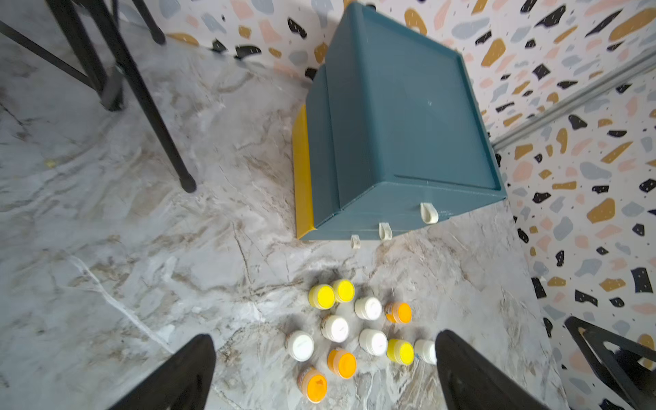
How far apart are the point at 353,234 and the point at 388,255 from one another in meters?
0.125

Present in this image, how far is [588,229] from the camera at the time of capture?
582 mm

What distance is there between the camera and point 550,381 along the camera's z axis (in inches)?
21.33

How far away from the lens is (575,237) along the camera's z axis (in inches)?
23.66

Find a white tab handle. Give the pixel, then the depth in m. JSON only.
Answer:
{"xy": [428, 213], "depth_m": 0.250}

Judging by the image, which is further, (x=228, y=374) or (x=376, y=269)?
(x=376, y=269)

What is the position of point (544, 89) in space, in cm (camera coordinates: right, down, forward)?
(55.8, -29.7, 58.1)

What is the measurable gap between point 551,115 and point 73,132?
1.038 m

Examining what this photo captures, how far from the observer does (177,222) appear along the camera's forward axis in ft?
1.052

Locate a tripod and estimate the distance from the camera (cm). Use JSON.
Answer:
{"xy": [141, 92], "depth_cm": 22.3}

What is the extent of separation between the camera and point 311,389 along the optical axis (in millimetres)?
304

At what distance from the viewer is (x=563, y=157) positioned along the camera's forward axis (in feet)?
2.063

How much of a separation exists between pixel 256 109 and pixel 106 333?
1.214 feet

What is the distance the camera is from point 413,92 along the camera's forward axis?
248mm

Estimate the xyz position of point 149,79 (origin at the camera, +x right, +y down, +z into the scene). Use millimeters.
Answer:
(-275, -198, 360)

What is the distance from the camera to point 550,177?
25.59 inches

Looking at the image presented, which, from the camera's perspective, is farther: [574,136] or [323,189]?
[574,136]

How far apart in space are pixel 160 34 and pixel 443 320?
702 mm

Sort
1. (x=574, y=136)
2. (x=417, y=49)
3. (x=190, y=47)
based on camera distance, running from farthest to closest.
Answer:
1. (x=574, y=136)
2. (x=190, y=47)
3. (x=417, y=49)
